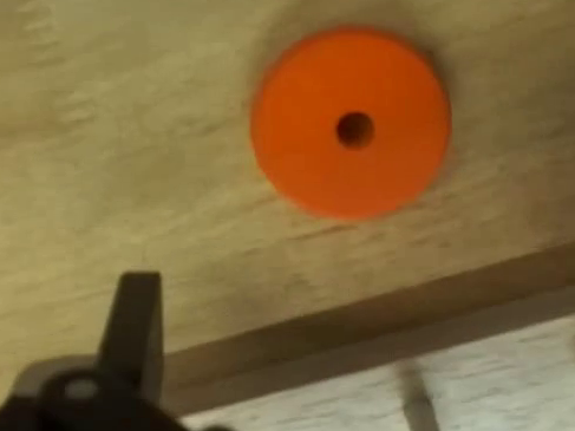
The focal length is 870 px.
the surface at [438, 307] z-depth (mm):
188
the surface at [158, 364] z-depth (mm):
138
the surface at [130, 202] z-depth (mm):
177
